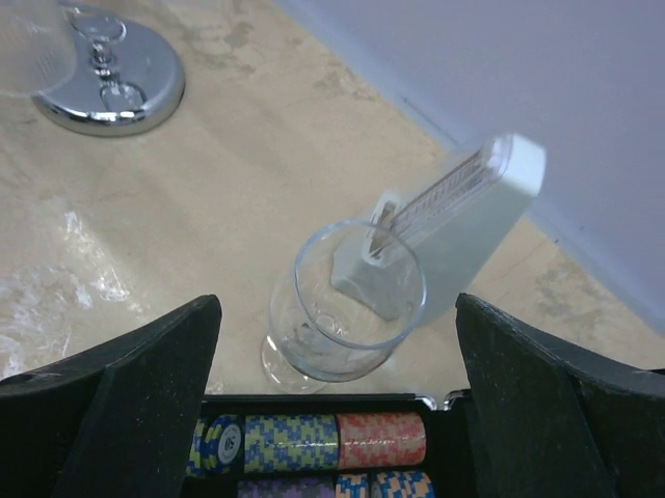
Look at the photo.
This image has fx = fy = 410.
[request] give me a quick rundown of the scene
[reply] A clear stemmed glass stands in the middle, with a tapered white object just behind it and a black case of colourful poker chips in front. A round chrome base and part of another clear item show at the top left. Two dark gripper fingers come in from the bottom corners.
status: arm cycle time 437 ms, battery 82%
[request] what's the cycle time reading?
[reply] 437 ms
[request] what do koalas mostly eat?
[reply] Koalas mostly eat eucalyptus leaves.
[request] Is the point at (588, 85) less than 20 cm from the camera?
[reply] No
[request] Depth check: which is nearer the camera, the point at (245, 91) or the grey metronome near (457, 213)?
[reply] The grey metronome near (457, 213)
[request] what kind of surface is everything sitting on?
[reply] It's a smooth, shiny beige surface with a mottled look.
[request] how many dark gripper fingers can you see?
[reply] Two dark gripper fingers are visible.
